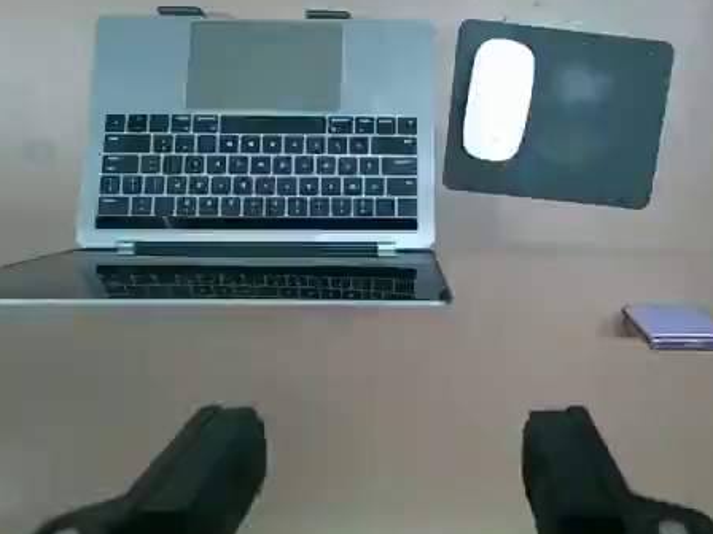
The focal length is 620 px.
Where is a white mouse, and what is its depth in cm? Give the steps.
Position in the image: (497, 105)
Opposite edges: (489, 159), (508, 40)
Apparent size = √((508 − 489)² + (159 − 40)²) = 121 px
True size ≈ 11.1 cm
Depth = focal length × true size ÷ apparent size = 620 × 11.1 ÷ 121 = 56.9 cm
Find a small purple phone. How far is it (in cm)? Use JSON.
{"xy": [680, 326], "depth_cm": 57.1}
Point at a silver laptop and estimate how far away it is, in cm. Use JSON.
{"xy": [264, 151], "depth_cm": 53.7}
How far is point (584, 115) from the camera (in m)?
0.599
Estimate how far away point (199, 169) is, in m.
0.533
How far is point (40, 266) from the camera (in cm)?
43.2
